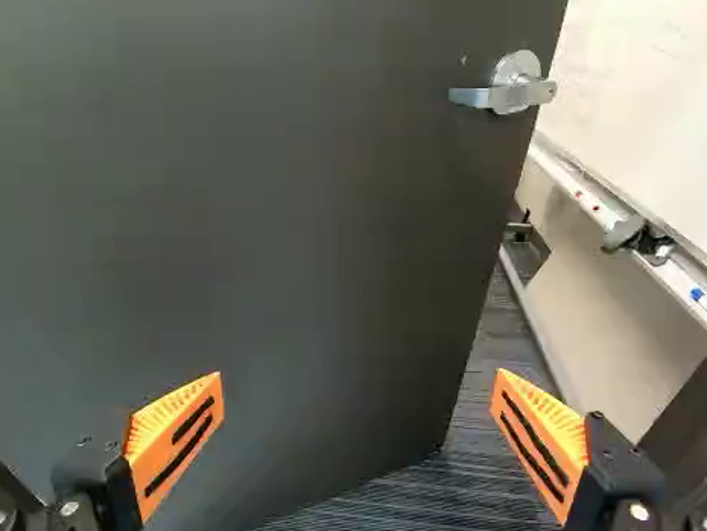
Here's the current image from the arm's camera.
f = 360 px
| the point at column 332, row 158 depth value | 506 mm. |
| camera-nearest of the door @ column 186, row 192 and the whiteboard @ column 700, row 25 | The door. |
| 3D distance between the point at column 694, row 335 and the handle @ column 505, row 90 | 823 mm. |
